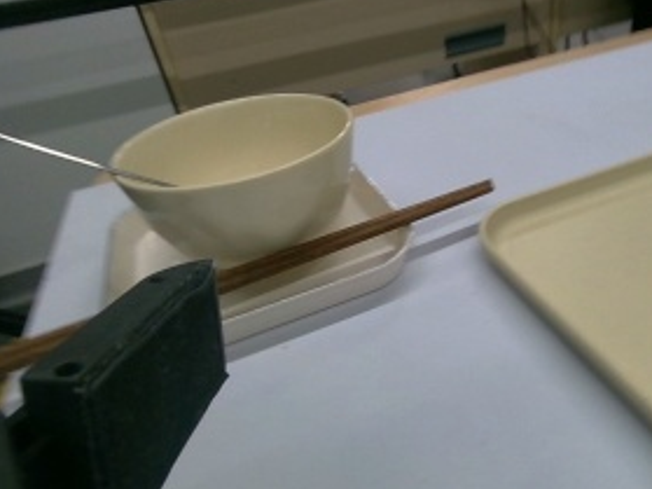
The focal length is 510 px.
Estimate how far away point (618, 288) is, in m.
0.226
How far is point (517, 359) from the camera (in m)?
0.203
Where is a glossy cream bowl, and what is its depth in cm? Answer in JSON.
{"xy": [251, 153], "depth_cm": 31.3}
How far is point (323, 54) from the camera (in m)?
1.441
